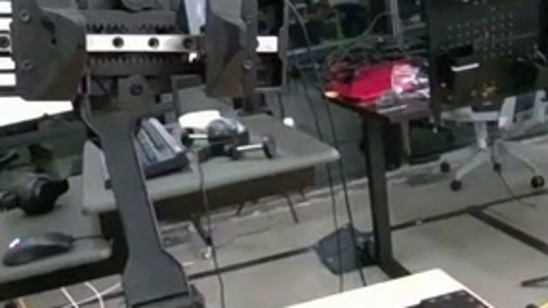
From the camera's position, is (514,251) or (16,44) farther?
(514,251)

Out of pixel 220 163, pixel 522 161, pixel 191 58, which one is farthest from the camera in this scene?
pixel 522 161

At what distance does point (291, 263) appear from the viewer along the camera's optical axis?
3.046m

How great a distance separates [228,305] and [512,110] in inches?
79.55

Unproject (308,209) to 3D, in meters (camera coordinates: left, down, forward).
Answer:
(-0.194, 0.331, 3.693)

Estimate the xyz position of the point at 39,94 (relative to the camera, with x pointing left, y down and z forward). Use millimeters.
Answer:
(122, -31, 314)

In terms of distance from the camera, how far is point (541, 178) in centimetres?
358.4

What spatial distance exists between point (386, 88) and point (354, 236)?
0.760m

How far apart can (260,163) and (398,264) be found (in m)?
1.888

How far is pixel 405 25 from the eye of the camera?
3787 millimetres

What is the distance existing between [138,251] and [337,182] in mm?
3092

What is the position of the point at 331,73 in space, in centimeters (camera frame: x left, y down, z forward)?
(-25.5, -36.4, 300.6)

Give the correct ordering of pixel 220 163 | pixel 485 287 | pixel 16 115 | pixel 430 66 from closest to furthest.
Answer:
1. pixel 220 163
2. pixel 430 66
3. pixel 485 287
4. pixel 16 115

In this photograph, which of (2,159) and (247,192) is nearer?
(247,192)

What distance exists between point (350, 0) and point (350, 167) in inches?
37.76

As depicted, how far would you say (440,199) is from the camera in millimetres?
3632

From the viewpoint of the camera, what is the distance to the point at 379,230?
2879 millimetres

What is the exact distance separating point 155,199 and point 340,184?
268.1 cm

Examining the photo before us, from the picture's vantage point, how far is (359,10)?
12.469 feet

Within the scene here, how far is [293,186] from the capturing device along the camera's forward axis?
110.8 centimetres

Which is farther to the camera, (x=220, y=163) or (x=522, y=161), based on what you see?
(x=522, y=161)

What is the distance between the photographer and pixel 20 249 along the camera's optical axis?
103.4 cm

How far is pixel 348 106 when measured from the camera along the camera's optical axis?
2718mm
